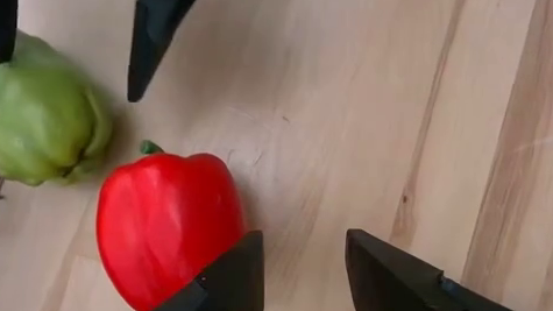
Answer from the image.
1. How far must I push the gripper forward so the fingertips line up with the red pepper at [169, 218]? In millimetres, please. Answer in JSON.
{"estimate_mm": 59}
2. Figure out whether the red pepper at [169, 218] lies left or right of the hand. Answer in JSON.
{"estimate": "left"}
